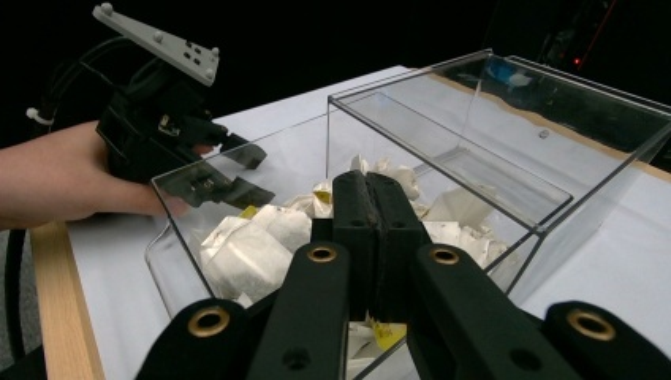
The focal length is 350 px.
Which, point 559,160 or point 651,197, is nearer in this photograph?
point 559,160

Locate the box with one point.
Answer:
(507,170)

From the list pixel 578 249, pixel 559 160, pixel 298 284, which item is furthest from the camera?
pixel 559 160

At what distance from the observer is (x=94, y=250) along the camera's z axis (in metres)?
0.270

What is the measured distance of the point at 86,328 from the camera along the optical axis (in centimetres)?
22.4

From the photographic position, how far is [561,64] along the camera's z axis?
1.689 meters

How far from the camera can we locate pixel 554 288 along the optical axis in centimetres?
25.2

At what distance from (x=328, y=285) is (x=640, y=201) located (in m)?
0.399

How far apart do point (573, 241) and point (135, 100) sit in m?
0.319

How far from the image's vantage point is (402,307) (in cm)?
8.2

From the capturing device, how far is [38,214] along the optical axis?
233 mm

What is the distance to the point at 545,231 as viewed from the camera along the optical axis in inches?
5.63

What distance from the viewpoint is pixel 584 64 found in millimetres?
1670

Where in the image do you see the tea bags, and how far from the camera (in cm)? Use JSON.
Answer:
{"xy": [249, 250], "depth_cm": 18.7}

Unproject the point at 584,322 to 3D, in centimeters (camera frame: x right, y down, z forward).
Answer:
(4.0, 2.1, 5.5)

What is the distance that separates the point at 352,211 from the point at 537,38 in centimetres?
151.2

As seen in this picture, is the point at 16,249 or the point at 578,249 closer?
the point at 578,249

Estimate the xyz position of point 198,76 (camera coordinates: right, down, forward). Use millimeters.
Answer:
(-90, -75, 227)

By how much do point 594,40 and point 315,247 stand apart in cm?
206.8
